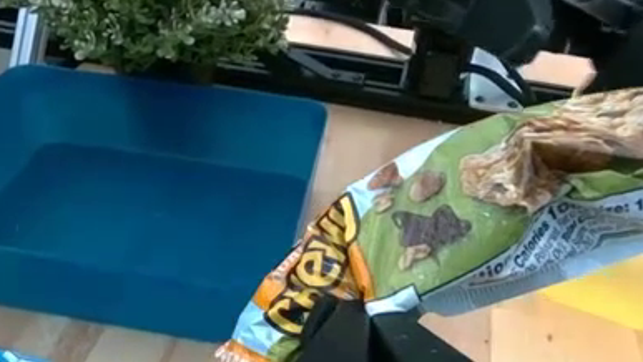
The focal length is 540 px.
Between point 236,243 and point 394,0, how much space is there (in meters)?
0.227

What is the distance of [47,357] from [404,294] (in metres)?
0.279

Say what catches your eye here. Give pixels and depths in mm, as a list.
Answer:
- green-and-orange granola bar (560,191): 101 mm

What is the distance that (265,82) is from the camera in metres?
0.518

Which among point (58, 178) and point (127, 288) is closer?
point (127, 288)

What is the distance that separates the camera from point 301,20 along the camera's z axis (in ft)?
2.152

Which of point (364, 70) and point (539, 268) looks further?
point (364, 70)

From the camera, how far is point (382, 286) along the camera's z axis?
10.4 centimetres

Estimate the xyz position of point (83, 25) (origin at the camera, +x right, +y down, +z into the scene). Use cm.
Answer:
(-15.2, -9.9, 34.8)

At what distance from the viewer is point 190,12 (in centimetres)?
35.0

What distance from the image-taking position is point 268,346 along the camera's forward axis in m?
0.106

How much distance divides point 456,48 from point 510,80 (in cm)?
6.4

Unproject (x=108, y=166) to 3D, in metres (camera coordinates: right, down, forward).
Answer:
(-0.174, -0.011, 0.438)

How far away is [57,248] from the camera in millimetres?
370

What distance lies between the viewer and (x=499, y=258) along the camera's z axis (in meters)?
0.102

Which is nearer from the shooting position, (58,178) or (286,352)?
(286,352)

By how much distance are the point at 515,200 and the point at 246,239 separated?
0.301 metres

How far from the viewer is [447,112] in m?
0.504
